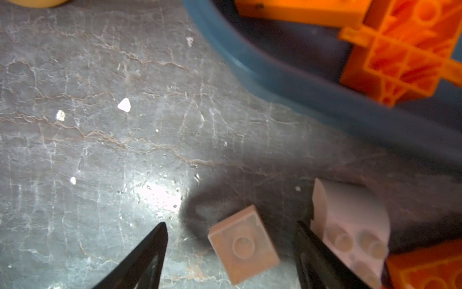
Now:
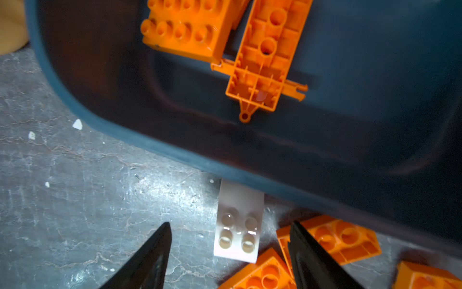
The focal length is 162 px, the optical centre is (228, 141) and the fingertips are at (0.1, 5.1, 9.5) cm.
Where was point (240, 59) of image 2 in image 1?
[388, 26]
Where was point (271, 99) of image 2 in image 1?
[428, 80]
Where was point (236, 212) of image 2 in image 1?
[355, 233]
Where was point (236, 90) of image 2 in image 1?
[378, 66]
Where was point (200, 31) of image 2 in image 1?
out of view
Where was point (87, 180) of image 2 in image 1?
[128, 178]
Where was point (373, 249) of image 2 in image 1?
out of view
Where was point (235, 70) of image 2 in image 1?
[379, 39]
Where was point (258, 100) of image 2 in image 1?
[407, 81]
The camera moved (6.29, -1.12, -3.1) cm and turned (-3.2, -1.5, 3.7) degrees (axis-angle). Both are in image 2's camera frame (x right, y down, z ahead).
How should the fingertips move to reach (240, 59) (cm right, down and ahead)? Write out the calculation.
Same point in image 1: (388, 26)
Lens distortion: small
Corrected for the turn = (388, 26) rotated by (3.2, 1.5, -3.7) degrees = (396, -3)
Parallax in x = 396 - 240 = 156 px
Pixels from centre = 396 - 228 = 168 px
Depth = (focal length * move right - pixels from centre * move ahead) / parallax = (162 * 6.29 - 168 * (-3.1)) / 156 = (1018.98 - (-520.8)) / 156 = 1539.78 / 156 = 9.9 cm
Right of the camera ≈ 0.7 cm
Down from the camera ≈ -4.7 cm
From the fingertips = (right, down, depth) - fingertips = (0.7, -4.7, 9.9) - (0.1, 5.1, 9.5) = (0.6, -9.8, 0.4) cm
Is that point where the fingertips would close? no
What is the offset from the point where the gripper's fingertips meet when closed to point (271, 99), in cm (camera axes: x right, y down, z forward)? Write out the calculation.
Same point in image 1: (428, 80)
Lens distortion: small
Corrected for the turn = (428, 80) rotated by (3.2, 1.5, -3.7) degrees = (440, 53)
Parallax in x = 440 - 271 = 169 px
Pixels from centre = 440 - 228 = 212 px
Depth = (focal length * move right - pixels from centre * move ahead) / parallax = (162 * 6.29 - 212 * (-3.1)) / 169 = (1018.98 - (-657.2)) / 169 = 1676.18 / 169 = 9.9 cm
Right of the camera ≈ 2.7 cm
Down from the camera ≈ -2.4 cm
From the fingertips = (right, down, depth) - fingertips = (2.7, -2.4, 9.9) - (0.1, 5.1, 9.5) = (2.6, -7.5, 0.4) cm
Is that point where the fingertips would close? no
